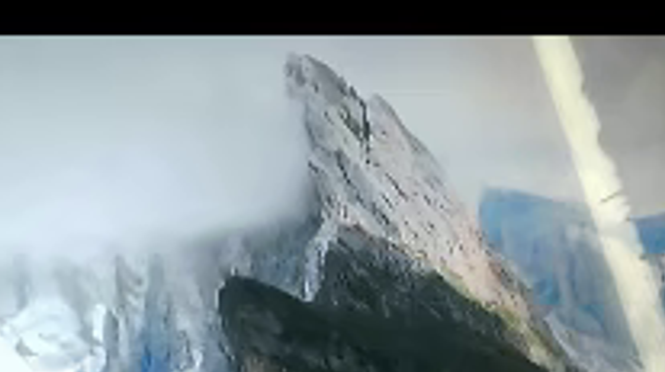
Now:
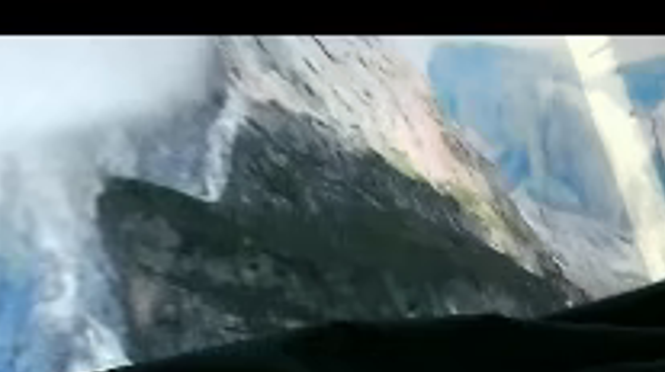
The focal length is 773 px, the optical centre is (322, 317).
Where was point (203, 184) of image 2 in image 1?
[302, 287]
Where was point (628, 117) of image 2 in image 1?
[638, 260]
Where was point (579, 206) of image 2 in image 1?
[601, 332]
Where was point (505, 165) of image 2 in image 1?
[541, 293]
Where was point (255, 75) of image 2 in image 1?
[344, 204]
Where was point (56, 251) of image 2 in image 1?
[188, 331]
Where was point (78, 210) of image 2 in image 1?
[206, 300]
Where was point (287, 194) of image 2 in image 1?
[367, 300]
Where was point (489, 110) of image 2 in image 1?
[527, 246]
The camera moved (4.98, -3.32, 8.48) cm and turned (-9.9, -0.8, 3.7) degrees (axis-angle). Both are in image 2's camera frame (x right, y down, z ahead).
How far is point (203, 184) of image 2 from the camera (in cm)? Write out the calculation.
Same point in image 1: (302, 287)
Lens distortion: small
Corrected for the turn = (302, 287) rotated by (9.9, 0.8, -3.7) degrees = (306, 152)
Disparity in x = 306 - 203 = 103 px
Pixels from centre = 306 - 322 = -16 px
Depth = (focal length * move right - pixels from centre * move ahead) / disparity = (773 * 4.98 - (-16) * 8.48) / 103 = (3849.54 - (-135.68)) / 103 = 3985.22 / 103 = 38.7 cm
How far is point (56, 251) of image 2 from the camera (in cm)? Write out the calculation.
Same point in image 1: (188, 331)
Lens distortion: small
Corrected for the turn = (188, 331) rotated by (9.9, 0.8, -3.7) degrees = (195, 205)
Disparity in x = 195 - 56 = 139 px
Pixels from centre = 195 - 322 = -127 px
Depth = (focal length * move right - pixels from centre * move ahead) / disparity = (773 * 4.98 - (-127) * 8.48) / 139 = (3849.54 - (-1076.96)) / 139 = 4926.5 / 139 = 35.4 cm
